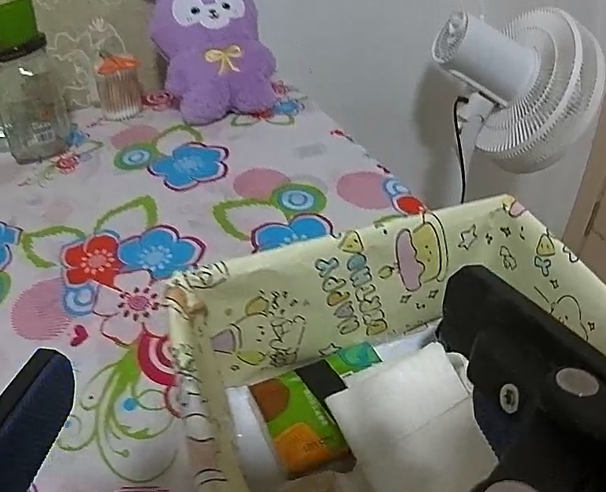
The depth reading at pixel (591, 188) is 45in.
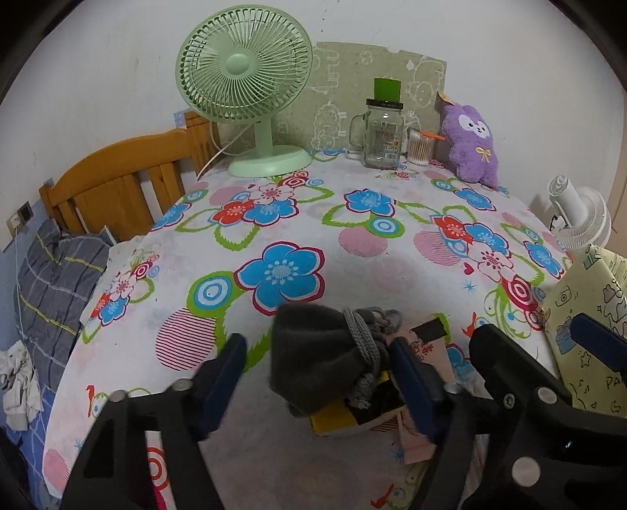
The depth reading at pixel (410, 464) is 4in.
